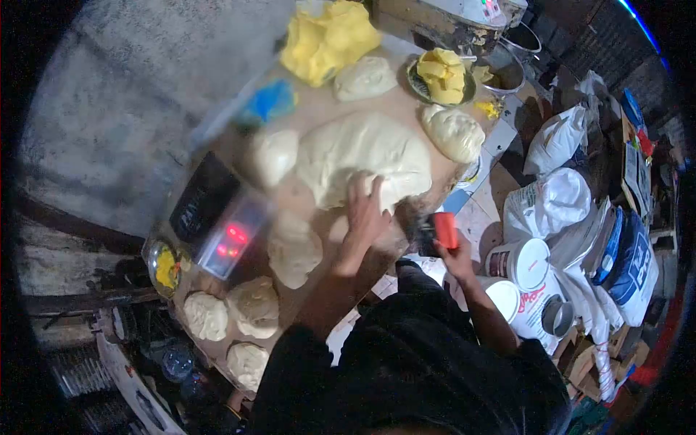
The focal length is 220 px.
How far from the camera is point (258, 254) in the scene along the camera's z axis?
64.1 cm

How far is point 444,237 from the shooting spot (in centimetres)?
48.6

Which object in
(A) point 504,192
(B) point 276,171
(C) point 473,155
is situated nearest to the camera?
(C) point 473,155

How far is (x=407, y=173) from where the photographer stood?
1.902 feet

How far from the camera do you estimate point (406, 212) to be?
62.6 cm

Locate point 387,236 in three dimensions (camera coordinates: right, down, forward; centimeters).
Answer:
(8.9, 6.1, 60.9)

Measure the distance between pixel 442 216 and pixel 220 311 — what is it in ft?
2.497

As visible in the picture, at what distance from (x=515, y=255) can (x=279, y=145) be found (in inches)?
48.41

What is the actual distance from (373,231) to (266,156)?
16.68 inches

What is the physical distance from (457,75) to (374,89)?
0.901ft

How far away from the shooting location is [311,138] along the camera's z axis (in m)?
0.632

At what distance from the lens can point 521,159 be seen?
1.330 meters

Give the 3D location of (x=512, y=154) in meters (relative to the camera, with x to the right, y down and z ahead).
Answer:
(1.229, -0.466, 1.366)

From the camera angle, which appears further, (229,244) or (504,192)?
(504,192)

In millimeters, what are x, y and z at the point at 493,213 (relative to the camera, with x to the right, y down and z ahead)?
(964, -9, 1332)

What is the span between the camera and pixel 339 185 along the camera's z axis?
0.590 meters

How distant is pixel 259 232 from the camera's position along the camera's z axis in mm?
629

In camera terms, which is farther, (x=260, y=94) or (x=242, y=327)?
(x=260, y=94)

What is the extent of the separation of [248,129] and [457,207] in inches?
51.12

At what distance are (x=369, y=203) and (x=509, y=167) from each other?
1.498 meters

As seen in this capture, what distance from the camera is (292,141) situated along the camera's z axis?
655mm

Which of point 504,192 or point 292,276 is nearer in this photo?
point 292,276

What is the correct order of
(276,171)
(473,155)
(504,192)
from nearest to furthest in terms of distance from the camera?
(473,155), (276,171), (504,192)
